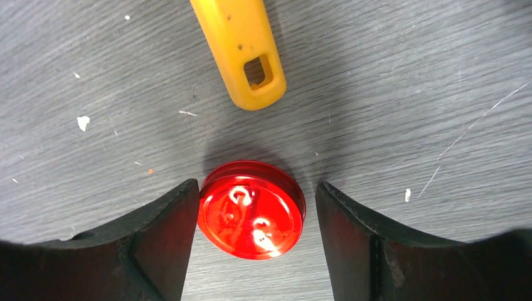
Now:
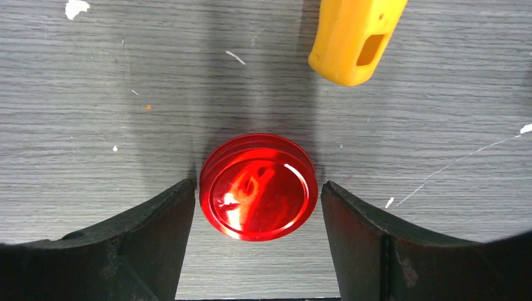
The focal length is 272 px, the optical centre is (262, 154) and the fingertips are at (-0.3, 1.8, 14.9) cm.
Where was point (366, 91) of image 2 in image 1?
[310, 96]
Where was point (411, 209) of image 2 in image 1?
[442, 196]
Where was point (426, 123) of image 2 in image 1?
[398, 102]
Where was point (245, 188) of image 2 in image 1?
[233, 212]
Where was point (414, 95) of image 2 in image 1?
[366, 80]
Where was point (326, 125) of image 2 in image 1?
[290, 139]
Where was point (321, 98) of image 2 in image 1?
[272, 118]
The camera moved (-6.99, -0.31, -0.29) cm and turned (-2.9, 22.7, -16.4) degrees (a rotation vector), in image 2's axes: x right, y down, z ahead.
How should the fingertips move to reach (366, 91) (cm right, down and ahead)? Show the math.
Same point in image 1: (310, 96)
Lens distortion: small
Without the rotation = (310, 96) rotated by (2.9, -22.7, 16.4) degrees = (219, 82)
Disparity in x = 219 − 366 = -147 px
Pixels from centre = 219 − 262 = -43 px
Depth = (focal length × move right − pixels from centre × move ahead) / disparity = (272 × (-6.99) − (-43) × (-0.29)) / (-147) = (-1901.28 − 12.47) / (-147) = -1913.75 / (-147) = 13.0 cm
Right of the camera = (x − centre x) × depth / focal length = (366 − 262) × 13.0 / 272 = 5.0 cm
Down from the camera = (y − centre y) × depth / focal length = (91 − 154) × 13.0 / 272 = -3.0 cm
From the fingertips = (right, down, depth) − fingertips = (5.0, -3.0, 13.0) − (-0.3, 1.8, 14.9) = (5.3, -4.8, -1.9) cm
Is that point where the fingertips would close? no
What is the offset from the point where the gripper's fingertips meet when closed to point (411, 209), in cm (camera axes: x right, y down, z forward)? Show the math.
Same point in image 1: (442, 196)
Lens distortion: small
Without the rotation = (442, 196) rotated by (2.9, -22.7, 16.4) degrees = (301, 205)
Disparity in x = 301 − 411 = -110 px
Pixels from centre = 301 − 262 = 39 px
Depth = (focal length × move right − pixels from centre × move ahead) / disparity = (272 × (-6.99) − 39 × (-0.29)) / (-110) = (-1901.28 − (-11.31)) / (-110) = -1889.97 / (-110) = 17.2 cm
Right of the camera = (x − centre x) × depth / focal length = (411 − 262) × 17.2 / 272 = 9.4 cm
Down from the camera = (y − centre y) × depth / focal length = (209 − 154) × 17.2 / 272 = 3.5 cm
From the fingertips = (right, down, depth) − fingertips = (9.4, 3.5, 17.2) − (-0.3, 1.8, 14.9) = (9.7, 1.7, 2.3) cm
Is that point where the fingertips would close? no
